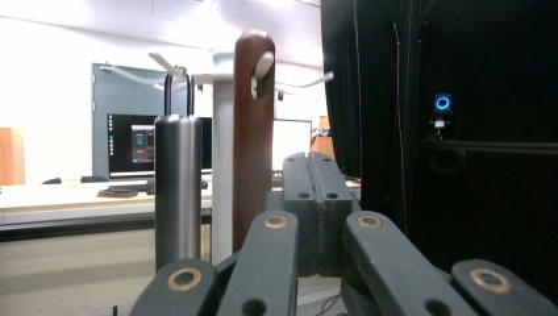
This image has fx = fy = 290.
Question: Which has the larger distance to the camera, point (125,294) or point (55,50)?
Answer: point (55,50)

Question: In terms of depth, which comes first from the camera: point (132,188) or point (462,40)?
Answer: point (462,40)

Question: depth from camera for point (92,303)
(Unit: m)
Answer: 1.22

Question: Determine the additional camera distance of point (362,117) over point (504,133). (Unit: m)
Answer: 0.26

